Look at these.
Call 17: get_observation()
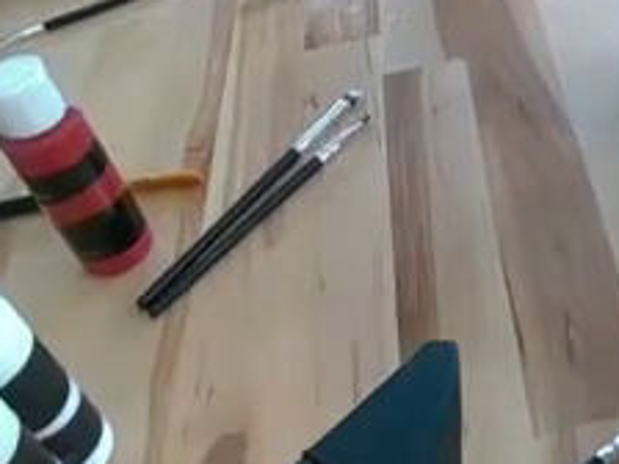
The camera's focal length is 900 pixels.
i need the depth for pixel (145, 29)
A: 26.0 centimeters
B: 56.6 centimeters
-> B
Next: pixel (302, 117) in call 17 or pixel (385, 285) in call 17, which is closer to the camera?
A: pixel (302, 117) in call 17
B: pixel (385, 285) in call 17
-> B
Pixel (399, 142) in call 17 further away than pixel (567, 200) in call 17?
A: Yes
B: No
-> A
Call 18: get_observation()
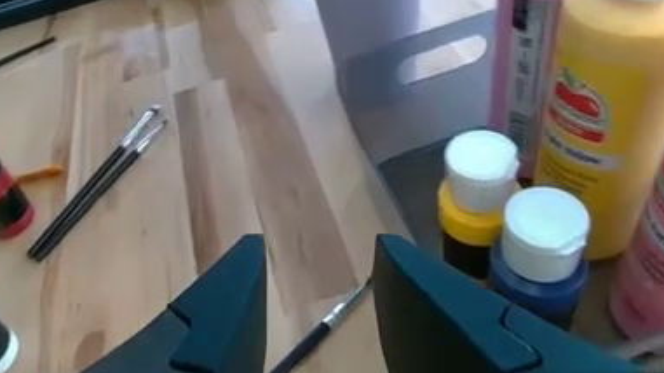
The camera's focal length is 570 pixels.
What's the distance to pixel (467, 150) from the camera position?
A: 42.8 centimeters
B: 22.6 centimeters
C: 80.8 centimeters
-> B
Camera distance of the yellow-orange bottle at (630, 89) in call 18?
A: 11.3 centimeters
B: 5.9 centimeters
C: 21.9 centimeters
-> C
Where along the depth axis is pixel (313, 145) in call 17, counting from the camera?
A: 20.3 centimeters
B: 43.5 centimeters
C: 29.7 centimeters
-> B
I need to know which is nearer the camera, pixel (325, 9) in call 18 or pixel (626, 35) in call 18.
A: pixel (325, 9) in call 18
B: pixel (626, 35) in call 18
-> B
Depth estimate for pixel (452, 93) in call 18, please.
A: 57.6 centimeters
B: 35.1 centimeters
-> B
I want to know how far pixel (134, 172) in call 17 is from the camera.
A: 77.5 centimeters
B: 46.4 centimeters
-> B
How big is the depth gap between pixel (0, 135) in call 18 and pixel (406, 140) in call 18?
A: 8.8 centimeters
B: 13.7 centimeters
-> A
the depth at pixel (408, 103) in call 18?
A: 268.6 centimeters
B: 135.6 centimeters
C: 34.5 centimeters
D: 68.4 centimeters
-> C
